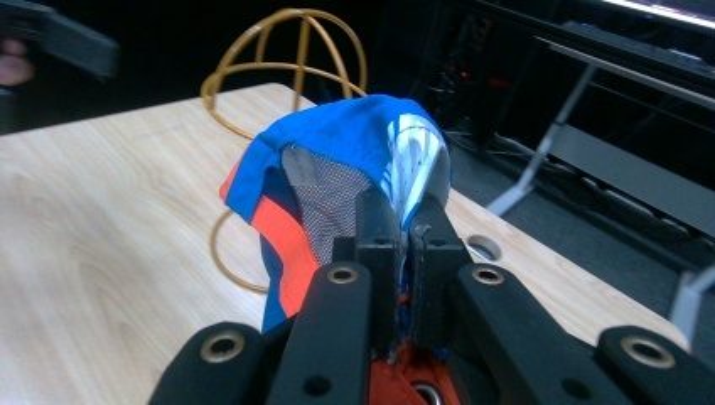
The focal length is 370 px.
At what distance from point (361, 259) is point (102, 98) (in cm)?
152.5

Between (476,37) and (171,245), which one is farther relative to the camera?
(476,37)

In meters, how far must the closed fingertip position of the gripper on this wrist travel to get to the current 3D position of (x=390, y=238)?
0.029

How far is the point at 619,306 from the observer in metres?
0.464

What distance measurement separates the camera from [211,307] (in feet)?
1.168

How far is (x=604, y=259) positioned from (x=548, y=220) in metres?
0.266

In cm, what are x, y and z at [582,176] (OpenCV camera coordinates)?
(123.8, -14.8, 198.6)

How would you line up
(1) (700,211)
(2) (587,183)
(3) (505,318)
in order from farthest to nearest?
(2) (587,183)
(1) (700,211)
(3) (505,318)

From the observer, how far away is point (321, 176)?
13.5 cm

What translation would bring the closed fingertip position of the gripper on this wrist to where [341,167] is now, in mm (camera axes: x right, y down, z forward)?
(-14, -21, 16)

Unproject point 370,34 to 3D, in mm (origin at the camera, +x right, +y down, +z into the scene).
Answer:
(58, -691, 1493)

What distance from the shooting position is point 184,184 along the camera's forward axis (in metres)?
0.486

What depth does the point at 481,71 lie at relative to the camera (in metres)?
1.982

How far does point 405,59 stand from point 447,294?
1.575m

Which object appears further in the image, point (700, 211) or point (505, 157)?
point (505, 157)

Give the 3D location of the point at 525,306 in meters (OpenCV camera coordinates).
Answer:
(0.029, 0.018, 0.062)

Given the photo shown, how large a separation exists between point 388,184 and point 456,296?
0.177ft

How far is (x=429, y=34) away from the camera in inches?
55.69

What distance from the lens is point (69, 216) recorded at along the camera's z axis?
0.407 metres

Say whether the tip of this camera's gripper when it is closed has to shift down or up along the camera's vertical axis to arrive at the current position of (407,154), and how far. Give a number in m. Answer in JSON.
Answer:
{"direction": "up", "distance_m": 0.025}

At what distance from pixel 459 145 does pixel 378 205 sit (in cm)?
208.1

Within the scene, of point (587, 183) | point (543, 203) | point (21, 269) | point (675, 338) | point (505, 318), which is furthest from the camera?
point (587, 183)

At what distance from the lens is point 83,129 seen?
537mm

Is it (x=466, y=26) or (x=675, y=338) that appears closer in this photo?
(x=675, y=338)

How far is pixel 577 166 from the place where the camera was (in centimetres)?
159.3

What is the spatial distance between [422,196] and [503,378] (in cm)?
6.7

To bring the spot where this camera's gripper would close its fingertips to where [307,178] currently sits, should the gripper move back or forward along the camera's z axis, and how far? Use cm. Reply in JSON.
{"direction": "forward", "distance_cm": 2.8}
